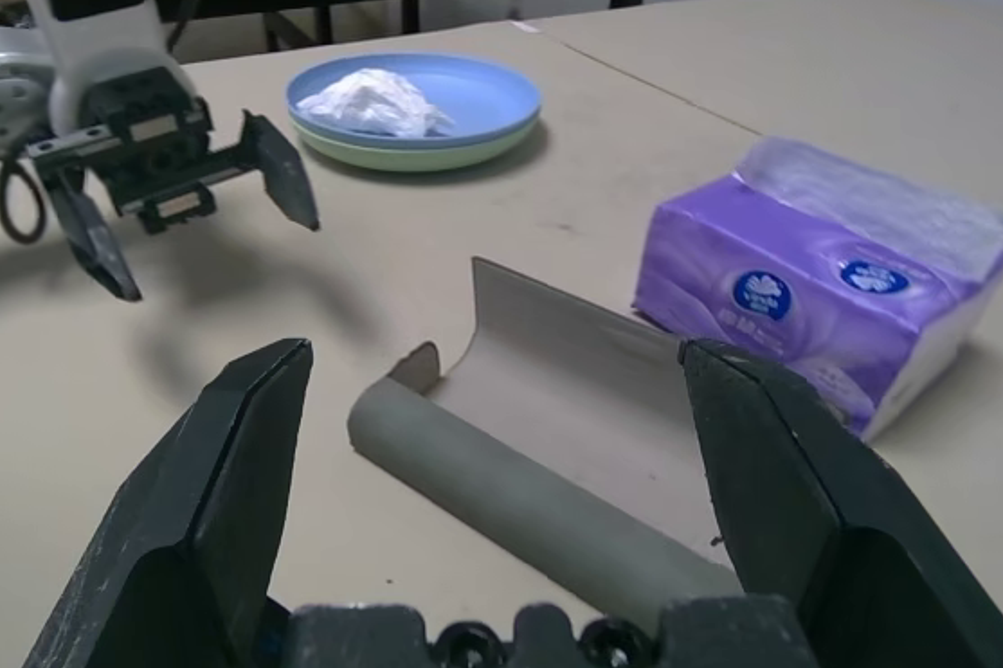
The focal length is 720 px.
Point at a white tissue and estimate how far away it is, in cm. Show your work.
Location: (370, 101)
Endpoints: (319, 93), (440, 110)
Span in pixels = sqrt((440 - 319)^2 + (110 - 93)^2) = 122 px
Actual span ≈ 8.7 cm
Depth = focal length * actual span / span in pixels = 720 * 8.7 / 122 = 51.3 cm
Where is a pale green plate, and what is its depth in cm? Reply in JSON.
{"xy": [370, 159], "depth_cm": 47.4}
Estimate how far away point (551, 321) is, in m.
0.297
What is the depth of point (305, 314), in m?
0.360
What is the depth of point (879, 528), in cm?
7.7
